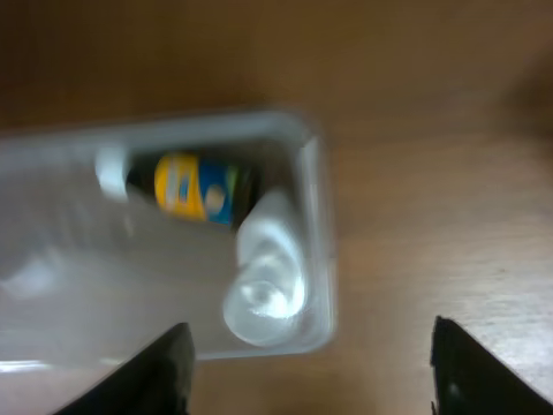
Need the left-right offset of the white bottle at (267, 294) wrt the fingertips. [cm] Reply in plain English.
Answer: The lateral move that lines the hand up with the white bottle at (267, 294) is 1.4 centimetres left.
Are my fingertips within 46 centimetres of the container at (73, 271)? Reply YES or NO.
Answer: YES
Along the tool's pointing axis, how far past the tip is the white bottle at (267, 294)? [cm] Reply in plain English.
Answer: Along the tool axis, the white bottle at (267, 294) sits beyond the tool tip by 6.1 centimetres.
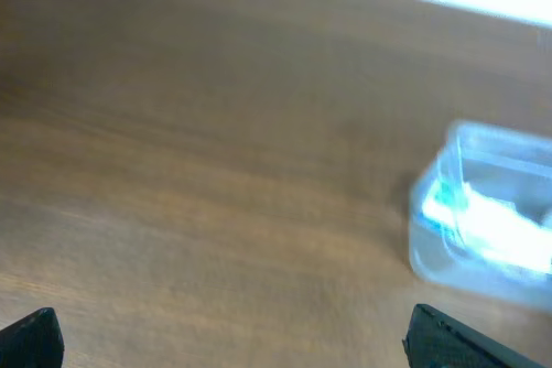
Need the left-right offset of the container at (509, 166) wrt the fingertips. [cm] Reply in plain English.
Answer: The lateral move that lines the hand up with the container at (509, 166) is 27.2 centimetres right.
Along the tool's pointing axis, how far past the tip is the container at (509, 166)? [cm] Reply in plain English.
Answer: Along the tool axis, the container at (509, 166) sits beyond the tool tip by 26.3 centimetres.
